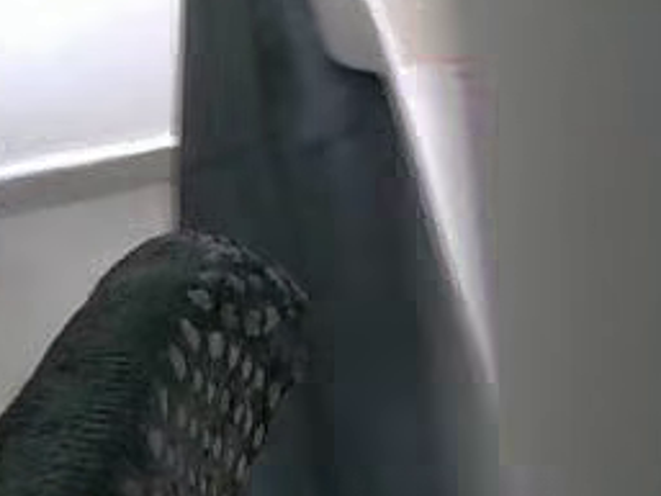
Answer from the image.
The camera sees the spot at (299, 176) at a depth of 39 cm.
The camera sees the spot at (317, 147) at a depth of 39 cm.
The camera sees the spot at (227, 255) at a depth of 9 cm.
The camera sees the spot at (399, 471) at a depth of 27 cm.
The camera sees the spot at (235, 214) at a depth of 38 cm.
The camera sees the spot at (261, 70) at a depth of 45 cm.
